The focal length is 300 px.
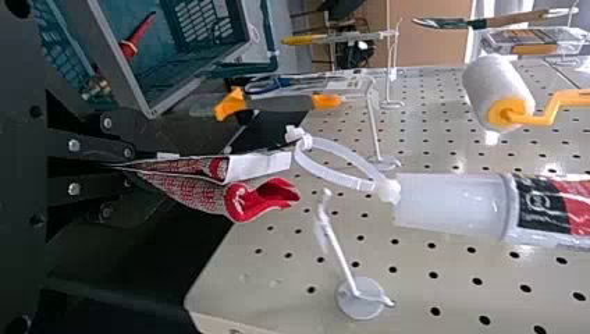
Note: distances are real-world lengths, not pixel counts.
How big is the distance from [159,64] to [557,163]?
587 mm

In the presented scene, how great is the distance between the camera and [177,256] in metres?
0.290

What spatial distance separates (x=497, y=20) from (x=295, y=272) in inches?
21.17

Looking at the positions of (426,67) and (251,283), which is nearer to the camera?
(251,283)

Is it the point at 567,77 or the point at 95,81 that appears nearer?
the point at 95,81

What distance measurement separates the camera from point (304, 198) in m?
0.324

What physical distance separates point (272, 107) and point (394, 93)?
25.4 cm

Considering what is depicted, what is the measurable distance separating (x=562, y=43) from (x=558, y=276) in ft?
0.961

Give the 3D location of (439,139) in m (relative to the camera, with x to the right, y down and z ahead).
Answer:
(0.170, -0.031, 0.367)

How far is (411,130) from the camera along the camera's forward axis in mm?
398

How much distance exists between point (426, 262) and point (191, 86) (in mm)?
349

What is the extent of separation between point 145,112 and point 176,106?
4.7 centimetres

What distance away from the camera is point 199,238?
306 mm

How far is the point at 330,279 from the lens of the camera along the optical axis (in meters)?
0.237

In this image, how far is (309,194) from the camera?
1.077ft

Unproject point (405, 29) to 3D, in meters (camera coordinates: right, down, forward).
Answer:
(0.978, -1.255, 2.777)

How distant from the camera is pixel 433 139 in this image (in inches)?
14.54

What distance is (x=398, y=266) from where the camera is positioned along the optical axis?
0.235 metres

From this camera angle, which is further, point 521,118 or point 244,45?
point 244,45

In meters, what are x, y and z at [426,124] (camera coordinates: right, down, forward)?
(0.169, -0.055, 0.403)

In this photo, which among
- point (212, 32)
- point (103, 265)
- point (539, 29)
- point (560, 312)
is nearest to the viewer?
point (560, 312)

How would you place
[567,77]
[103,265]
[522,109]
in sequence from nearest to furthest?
[522,109]
[103,265]
[567,77]

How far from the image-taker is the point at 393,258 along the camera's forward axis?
24.2 cm
